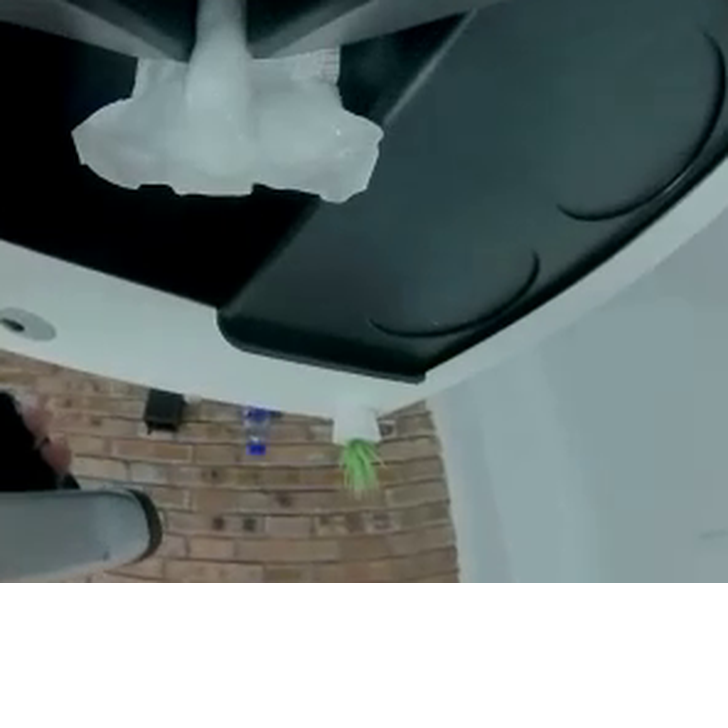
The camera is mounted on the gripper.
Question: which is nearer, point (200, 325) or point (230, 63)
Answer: point (230, 63)

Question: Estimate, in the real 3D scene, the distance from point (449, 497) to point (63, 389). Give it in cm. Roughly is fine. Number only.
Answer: 129

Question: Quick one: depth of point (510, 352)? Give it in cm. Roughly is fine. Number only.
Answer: 51

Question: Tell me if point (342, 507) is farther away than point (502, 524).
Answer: Yep.

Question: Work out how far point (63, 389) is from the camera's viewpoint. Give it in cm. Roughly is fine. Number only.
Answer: 100

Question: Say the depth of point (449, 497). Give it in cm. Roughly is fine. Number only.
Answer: 109

